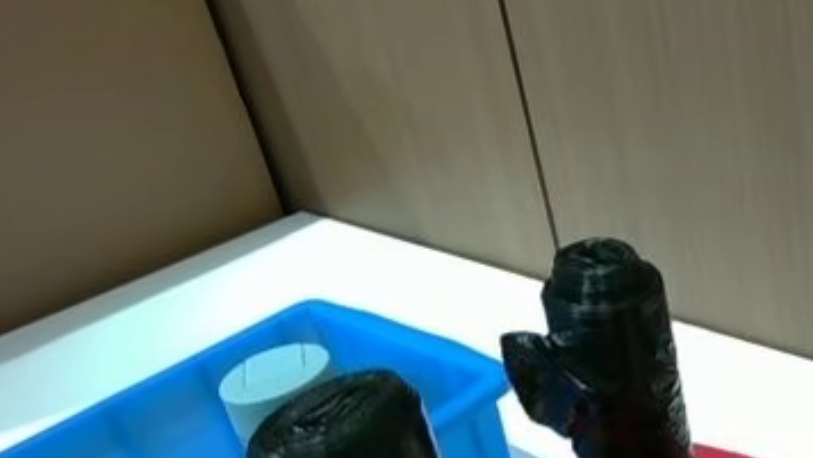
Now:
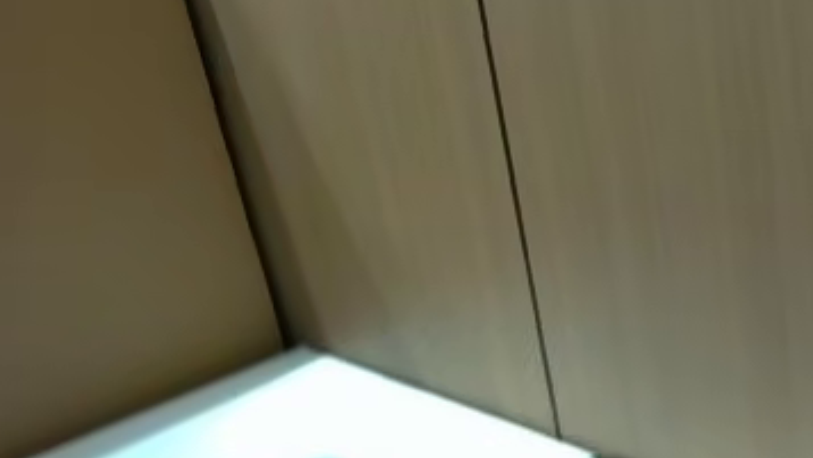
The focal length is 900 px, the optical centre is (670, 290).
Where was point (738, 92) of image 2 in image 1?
out of view
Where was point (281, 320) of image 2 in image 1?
[279, 189]
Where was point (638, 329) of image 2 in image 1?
[641, 156]
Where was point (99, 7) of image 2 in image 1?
out of view
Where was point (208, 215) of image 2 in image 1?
[190, 72]
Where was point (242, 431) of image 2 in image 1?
[238, 293]
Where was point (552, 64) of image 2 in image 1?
out of view
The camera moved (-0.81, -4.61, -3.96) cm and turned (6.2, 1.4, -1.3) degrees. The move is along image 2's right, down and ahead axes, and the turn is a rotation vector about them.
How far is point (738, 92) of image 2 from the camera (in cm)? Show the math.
Match in image 1: out of view, so can't triangulate
Depth ≈ 46.3 cm
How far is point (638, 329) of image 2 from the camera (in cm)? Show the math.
Match in image 1: (641, 156)
Lens distortion: small
With the camera's turn undone = (641, 156) rotated by (-6.2, -1.4, 1.3) degrees = (621, 253)
Shift in y = 253 - 329 = -76 px
Pixels from centre = 253 - 290 = -37 px
Depth = (focal length · move down - pixels from centre · move ahead) / shift = (900 · (-4.61) - (-37) · (-3.96)) / (-76) = (-4149 - 146.52) / (-76) = -4295.52 / (-76) = 56.5 cm
